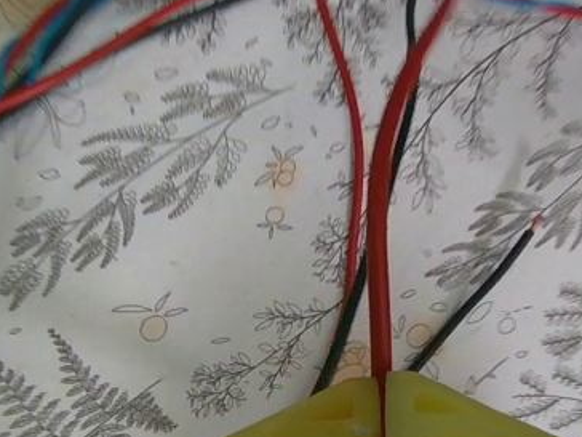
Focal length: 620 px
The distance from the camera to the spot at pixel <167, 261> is twenty-one centimetres.
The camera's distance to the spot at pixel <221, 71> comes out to twenty-one centimetres.
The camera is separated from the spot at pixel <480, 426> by seven centimetres.
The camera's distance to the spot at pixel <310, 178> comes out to twenty-one centimetres.
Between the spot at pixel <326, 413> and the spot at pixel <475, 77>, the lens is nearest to the spot at pixel <326, 413>.
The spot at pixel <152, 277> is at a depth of twenty-one centimetres.
